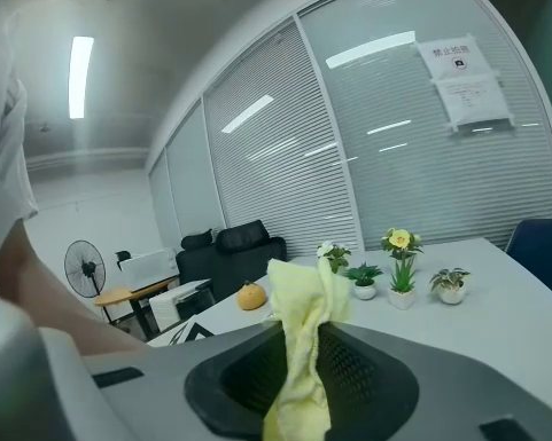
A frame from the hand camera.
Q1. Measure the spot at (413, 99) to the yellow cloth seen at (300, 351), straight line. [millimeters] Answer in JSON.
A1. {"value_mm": 1024}

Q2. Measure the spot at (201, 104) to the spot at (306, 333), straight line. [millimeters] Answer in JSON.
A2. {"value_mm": 2111}

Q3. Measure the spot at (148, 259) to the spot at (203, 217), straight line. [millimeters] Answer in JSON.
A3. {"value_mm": 676}

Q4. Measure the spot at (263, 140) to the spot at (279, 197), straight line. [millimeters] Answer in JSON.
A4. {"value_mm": 416}

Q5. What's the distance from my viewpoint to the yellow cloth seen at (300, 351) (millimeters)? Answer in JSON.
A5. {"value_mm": 89}

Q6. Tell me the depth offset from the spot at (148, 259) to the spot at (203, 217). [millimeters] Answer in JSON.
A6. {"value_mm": 470}

